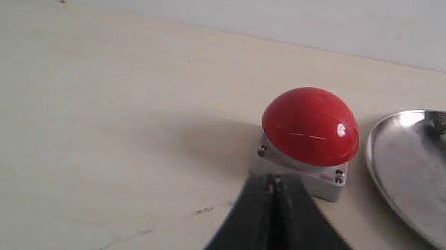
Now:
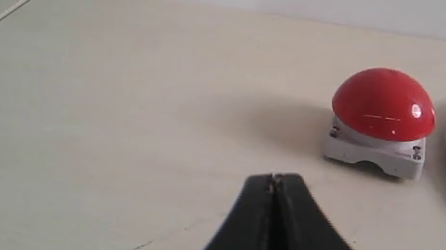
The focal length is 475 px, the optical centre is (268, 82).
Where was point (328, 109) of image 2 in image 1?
[256, 126]
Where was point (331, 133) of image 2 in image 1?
[259, 152]
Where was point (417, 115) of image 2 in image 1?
[342, 134]
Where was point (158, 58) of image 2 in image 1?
[81, 70]
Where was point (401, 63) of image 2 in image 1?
[328, 79]
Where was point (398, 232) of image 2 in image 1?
out of view
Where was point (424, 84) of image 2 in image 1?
[348, 100]
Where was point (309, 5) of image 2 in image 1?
[240, 19]
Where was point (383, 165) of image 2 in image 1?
[306, 182]
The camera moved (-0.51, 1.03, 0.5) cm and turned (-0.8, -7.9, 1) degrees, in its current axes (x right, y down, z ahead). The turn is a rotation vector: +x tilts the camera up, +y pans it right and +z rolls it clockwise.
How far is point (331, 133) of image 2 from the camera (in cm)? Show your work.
In image 1: (259, 152)
Lens distortion: small
Corrected for the turn = (259, 152) rotated by (0.8, 7.9, -1) degrees = (326, 145)
Parallax in y = 145 − 133 = 12 px
Pixels from centre = 145 − 82 = 63 px
Depth = (focal length × move down − pixels from centre × move ahead) ÷ parallax = (475 × 1.03 − 63 × 0.5) ÷ 12 = (489.25 − 31.5) ÷ 12 = 457.75 ÷ 12 = 38.1 cm
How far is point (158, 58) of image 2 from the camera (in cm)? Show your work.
In image 1: (81, 70)
Lens distortion: small
Corrected for the turn = (81, 70) rotated by (0.8, 7.9, -1) degrees = (153, 67)
Parallax in y = 67 − 58 = 9 px, too small to triangulate
Depth ≈ 53.8 cm
